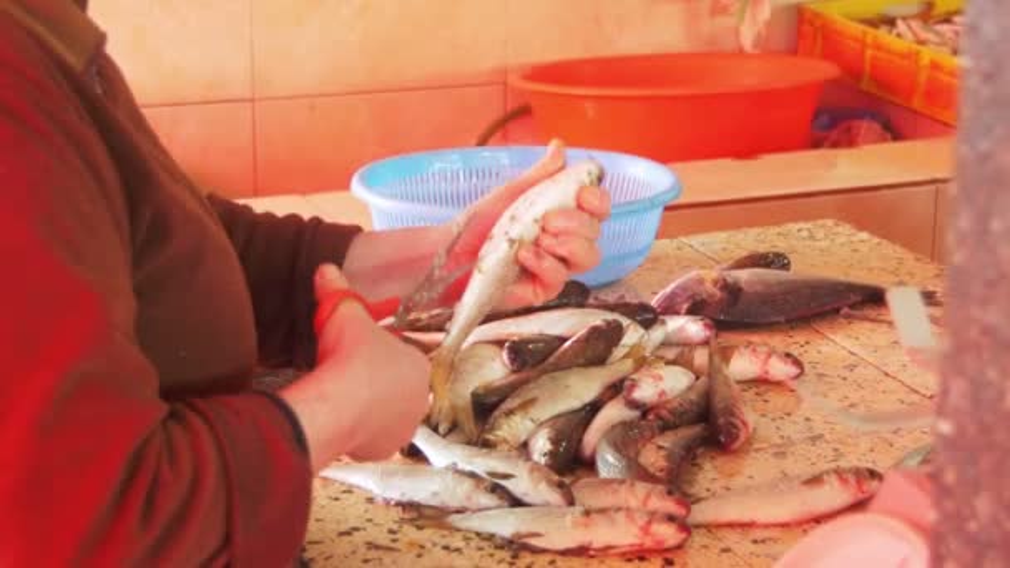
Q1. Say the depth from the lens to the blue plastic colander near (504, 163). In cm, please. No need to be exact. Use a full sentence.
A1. The distance between the lens and the blue plastic colander near (504, 163) is 268 cm.

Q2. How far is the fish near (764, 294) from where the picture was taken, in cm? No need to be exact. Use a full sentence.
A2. Measured from the camera, the fish near (764, 294) is 231 cm away.

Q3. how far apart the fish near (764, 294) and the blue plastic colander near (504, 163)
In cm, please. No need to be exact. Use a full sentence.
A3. The straight-line distance between the fish near (764, 294) and the blue plastic colander near (504, 163) is 49 cm.

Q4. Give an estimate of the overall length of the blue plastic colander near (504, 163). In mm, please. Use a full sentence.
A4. Measured along its longest side, the blue plastic colander near (504, 163) is about 378 mm.

